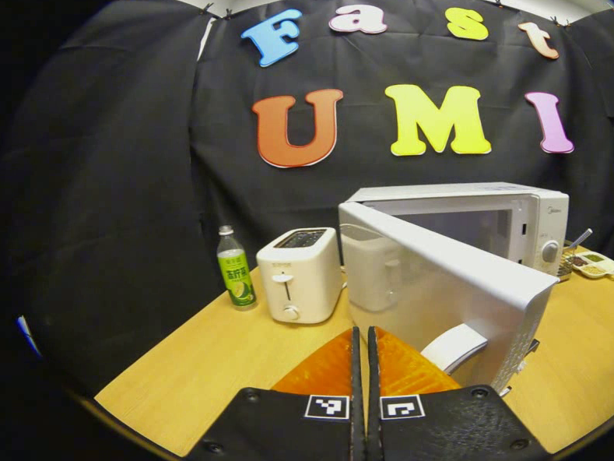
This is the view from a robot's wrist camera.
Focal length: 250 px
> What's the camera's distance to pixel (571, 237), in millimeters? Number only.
526
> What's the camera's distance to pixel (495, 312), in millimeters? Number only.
89
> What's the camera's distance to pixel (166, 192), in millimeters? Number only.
715
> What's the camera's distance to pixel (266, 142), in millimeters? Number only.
744
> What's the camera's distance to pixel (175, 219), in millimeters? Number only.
746
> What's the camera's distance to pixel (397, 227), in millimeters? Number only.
211
